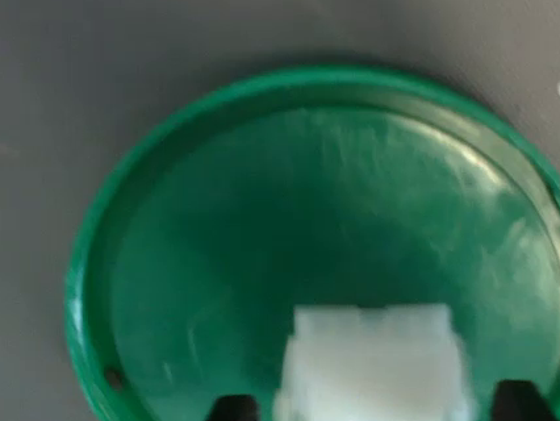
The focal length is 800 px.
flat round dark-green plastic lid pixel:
(179, 245)
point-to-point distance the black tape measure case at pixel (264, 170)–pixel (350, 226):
not in frame
